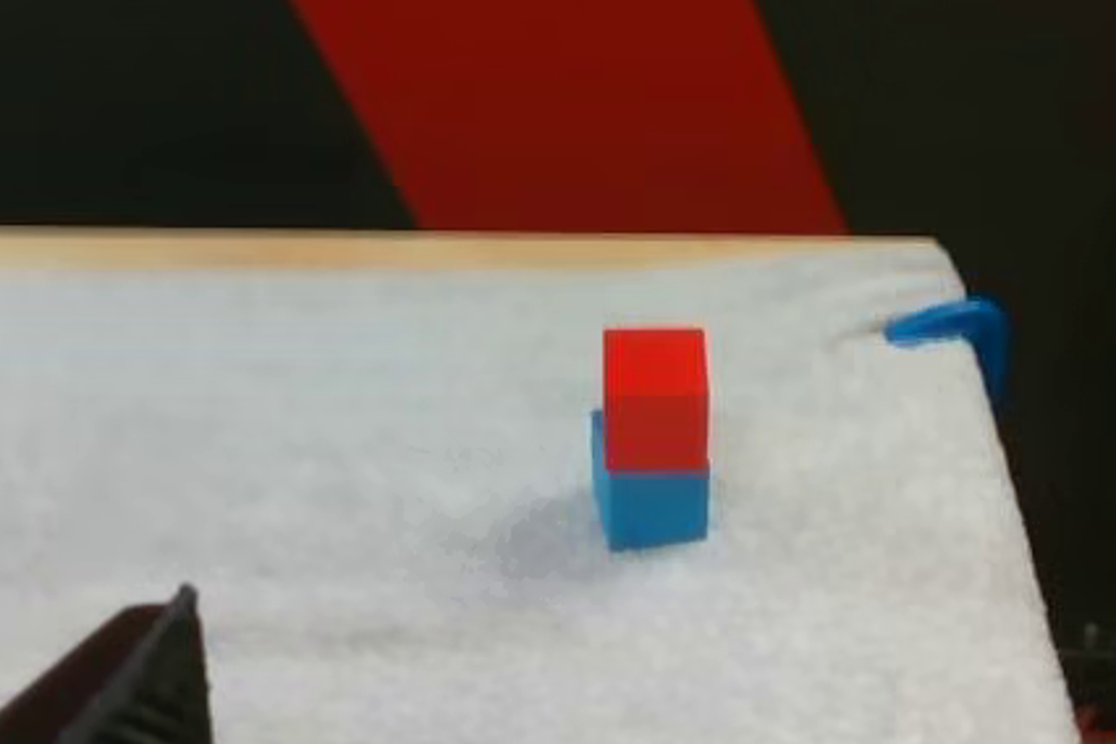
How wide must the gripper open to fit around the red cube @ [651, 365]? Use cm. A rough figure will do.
4 centimeters

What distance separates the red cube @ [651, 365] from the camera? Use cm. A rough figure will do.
59 centimeters

